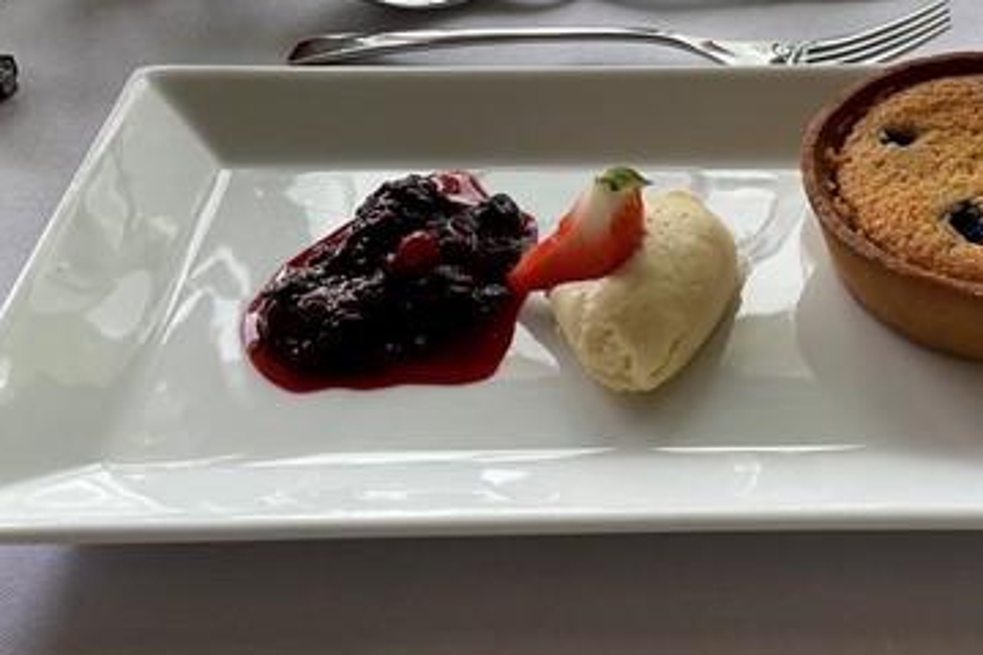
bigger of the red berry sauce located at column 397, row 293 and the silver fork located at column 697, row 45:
The silver fork.
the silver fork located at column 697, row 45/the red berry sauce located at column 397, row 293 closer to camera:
The red berry sauce.
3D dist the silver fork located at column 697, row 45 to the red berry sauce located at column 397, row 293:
5 inches.
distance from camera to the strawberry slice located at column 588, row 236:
22 inches.
